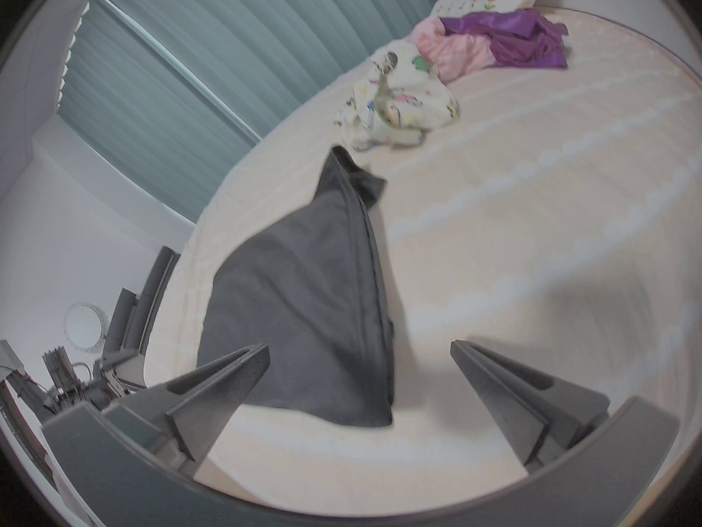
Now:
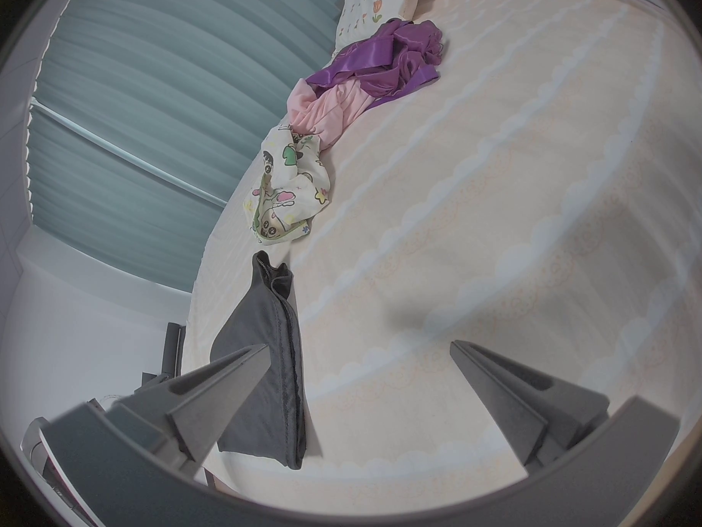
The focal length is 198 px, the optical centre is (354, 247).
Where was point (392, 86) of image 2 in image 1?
[522, 56]
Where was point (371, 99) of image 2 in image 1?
[494, 61]
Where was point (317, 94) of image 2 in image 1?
[446, 34]
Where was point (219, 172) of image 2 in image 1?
[264, 107]
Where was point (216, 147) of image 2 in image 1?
[270, 81]
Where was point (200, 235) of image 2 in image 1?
[223, 166]
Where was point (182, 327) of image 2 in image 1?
[176, 254]
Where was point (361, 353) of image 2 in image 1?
[532, 258]
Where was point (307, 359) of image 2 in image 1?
[424, 271]
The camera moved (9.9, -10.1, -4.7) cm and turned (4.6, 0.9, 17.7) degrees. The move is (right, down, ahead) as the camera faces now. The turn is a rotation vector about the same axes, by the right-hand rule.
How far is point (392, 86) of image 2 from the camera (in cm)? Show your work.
Match in image 1: (522, 56)
Lens distortion: too large to triangulate
Estimated depth ~ 23.8 cm
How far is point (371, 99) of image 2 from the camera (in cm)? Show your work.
Match in image 1: (494, 61)
Lens distortion: too large to triangulate
Estimated depth ~ 28.4 cm
